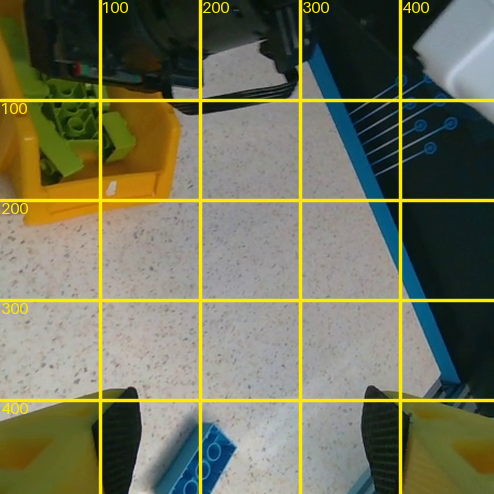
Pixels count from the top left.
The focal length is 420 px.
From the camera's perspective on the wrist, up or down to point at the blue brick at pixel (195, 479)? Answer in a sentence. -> It has to go down to point at the blue brick at pixel (195, 479).
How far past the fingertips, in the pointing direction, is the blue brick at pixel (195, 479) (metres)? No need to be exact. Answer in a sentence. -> That'd be 0.14 m.
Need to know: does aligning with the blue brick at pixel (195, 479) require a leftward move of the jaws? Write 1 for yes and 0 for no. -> 1
